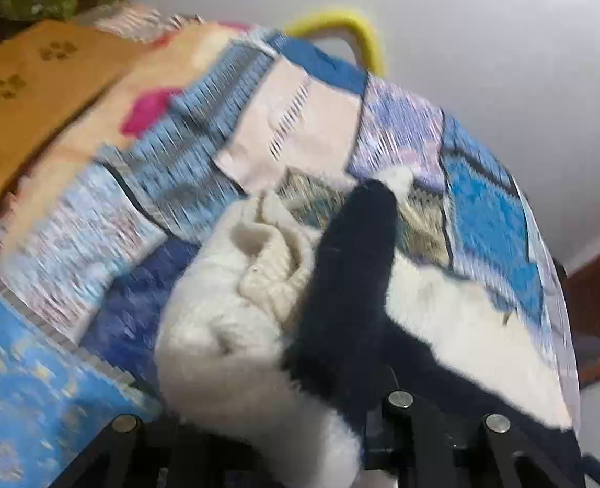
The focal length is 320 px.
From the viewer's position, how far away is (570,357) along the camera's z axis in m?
0.464

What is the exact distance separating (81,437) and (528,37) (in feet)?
5.372

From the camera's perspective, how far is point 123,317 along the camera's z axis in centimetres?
20.2

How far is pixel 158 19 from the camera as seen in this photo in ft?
1.936

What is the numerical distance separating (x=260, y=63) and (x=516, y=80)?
4.079ft

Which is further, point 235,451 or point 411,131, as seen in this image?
point 411,131

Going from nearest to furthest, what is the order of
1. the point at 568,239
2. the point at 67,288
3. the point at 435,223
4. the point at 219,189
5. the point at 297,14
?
the point at 67,288 → the point at 219,189 → the point at 435,223 → the point at 297,14 → the point at 568,239

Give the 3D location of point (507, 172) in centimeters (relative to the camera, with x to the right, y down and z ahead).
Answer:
(46.1, -16.4, 60.0)

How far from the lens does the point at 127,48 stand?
1.457 ft

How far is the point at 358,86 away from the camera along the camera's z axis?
54.4cm

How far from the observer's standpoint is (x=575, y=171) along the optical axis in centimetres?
126.2

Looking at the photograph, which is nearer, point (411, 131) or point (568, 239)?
point (411, 131)

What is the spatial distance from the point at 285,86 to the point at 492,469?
20.02 inches

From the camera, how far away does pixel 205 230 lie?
30.0 centimetres

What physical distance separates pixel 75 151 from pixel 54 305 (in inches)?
7.42

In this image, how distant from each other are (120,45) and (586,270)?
2.692 meters

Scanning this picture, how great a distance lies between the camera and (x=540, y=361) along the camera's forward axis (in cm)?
26.5

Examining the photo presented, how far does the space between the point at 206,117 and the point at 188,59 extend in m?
0.150

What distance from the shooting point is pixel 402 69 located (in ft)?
3.825

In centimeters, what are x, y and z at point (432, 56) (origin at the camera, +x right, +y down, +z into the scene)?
(53.7, -78.0, 108.9)

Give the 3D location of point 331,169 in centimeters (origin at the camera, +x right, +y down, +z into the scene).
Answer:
(4.4, -10.4, 44.3)

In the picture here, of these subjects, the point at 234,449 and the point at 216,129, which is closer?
the point at 234,449

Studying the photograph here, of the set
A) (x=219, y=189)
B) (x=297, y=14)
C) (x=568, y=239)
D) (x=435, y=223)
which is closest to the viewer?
(x=219, y=189)
